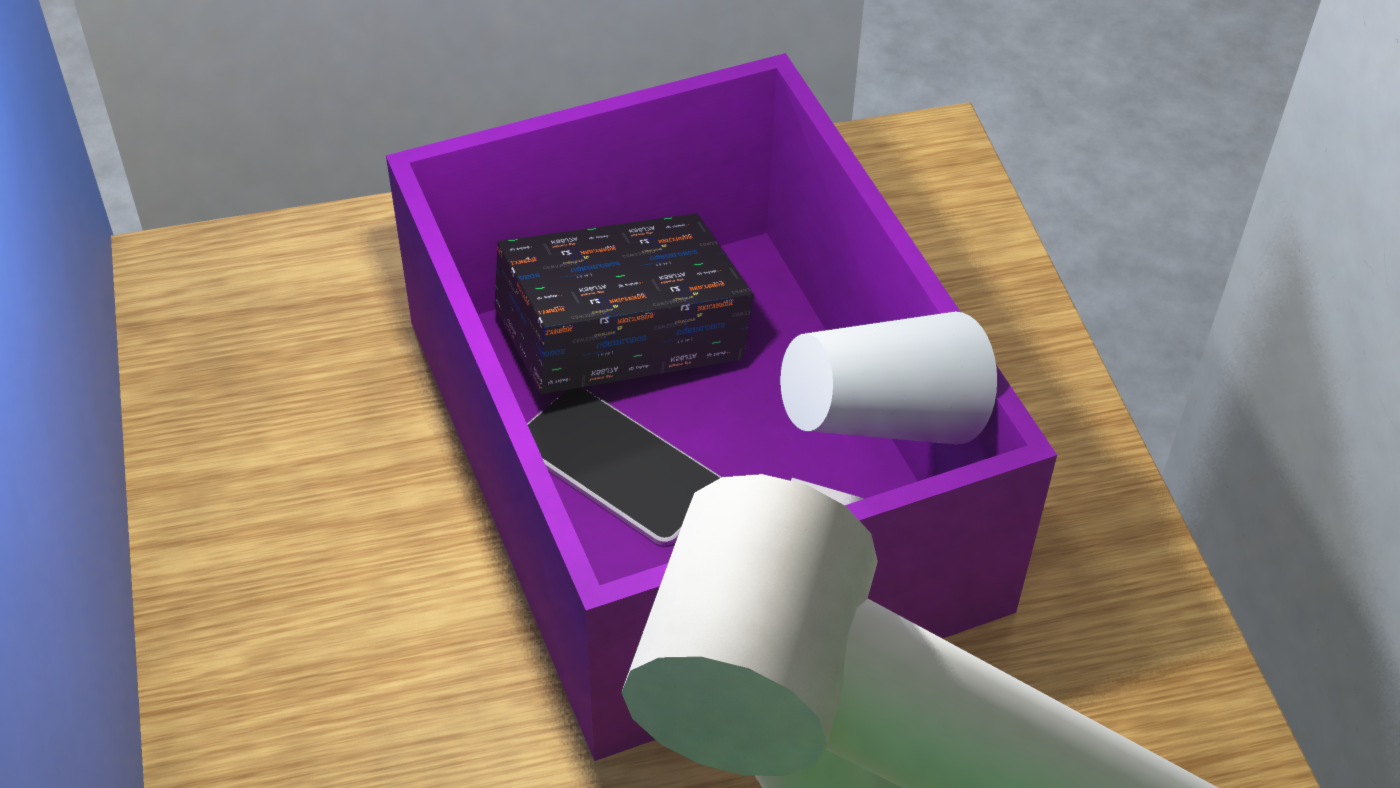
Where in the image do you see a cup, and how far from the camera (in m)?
(893, 379), 1.111 m

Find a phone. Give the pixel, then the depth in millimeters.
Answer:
(619, 463), 1306 millimeters

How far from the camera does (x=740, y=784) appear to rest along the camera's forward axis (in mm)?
1158

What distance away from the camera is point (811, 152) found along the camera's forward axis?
1322 millimetres

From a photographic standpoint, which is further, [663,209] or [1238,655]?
[663,209]

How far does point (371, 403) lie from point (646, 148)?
0.894ft

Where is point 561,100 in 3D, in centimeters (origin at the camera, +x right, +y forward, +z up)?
(-13.9, 187.0, 29.5)

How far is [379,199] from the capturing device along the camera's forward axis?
1.489 meters

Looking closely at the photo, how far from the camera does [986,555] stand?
117.0 centimetres

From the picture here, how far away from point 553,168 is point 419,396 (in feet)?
0.635

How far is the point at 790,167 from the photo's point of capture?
1.372 metres

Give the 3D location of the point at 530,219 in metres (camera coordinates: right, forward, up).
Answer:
(-0.123, 1.355, 0.127)

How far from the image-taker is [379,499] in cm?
129.6

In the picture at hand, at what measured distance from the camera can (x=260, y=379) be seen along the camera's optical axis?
4.480ft

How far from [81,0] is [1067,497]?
0.973m

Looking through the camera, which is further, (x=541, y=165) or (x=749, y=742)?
(x=541, y=165)

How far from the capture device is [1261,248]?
5.864 feet

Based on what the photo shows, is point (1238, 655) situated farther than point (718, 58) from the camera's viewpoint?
No

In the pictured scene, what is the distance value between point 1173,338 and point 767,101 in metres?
1.432
